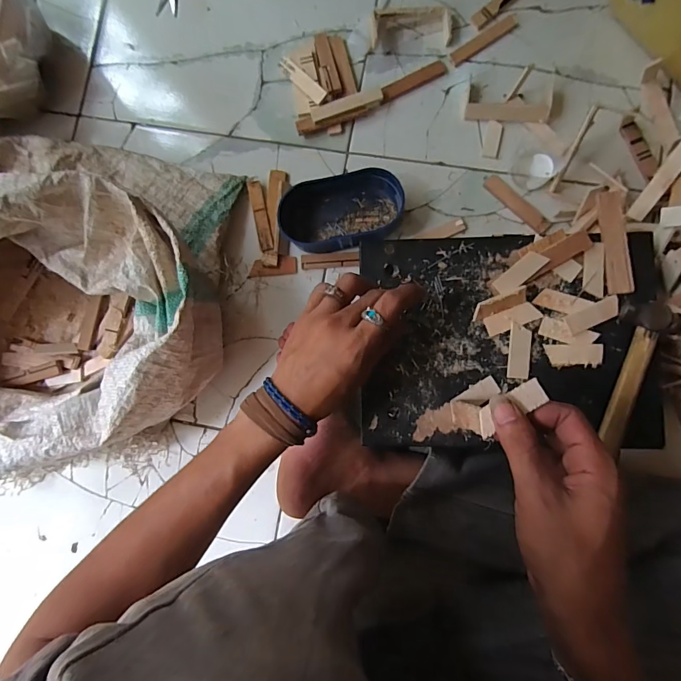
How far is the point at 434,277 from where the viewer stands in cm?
39.4

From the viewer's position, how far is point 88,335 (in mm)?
552

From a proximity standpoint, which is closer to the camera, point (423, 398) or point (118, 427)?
point (423, 398)

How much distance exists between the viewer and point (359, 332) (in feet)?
1.008

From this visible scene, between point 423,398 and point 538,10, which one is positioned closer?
point 423,398

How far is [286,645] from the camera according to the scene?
0.458ft

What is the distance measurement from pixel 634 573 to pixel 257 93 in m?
0.727

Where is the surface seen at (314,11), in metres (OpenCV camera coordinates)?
(-0.037, -0.460, 0.565)

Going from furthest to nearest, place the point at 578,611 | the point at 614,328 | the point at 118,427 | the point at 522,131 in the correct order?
the point at 522,131
the point at 118,427
the point at 614,328
the point at 578,611

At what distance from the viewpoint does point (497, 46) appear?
53.6cm

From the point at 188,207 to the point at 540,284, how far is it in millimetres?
438

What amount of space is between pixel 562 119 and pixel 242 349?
516 mm

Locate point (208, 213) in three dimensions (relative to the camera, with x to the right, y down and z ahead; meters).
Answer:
(-0.174, -0.167, 0.532)

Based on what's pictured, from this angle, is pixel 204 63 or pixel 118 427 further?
pixel 204 63

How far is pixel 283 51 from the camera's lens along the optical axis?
564 mm

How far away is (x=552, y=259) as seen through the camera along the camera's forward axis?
37.5cm

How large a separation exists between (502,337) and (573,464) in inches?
5.91

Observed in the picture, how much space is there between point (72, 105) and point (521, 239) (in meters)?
0.631

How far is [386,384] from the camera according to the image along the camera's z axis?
39.4 cm

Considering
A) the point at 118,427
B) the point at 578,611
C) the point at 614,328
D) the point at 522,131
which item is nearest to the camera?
the point at 578,611

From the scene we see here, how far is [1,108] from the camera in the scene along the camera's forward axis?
1.715 ft

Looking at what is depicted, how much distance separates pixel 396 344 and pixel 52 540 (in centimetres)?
54.8

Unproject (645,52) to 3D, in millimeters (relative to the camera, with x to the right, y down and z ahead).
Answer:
(382, -361, 506)
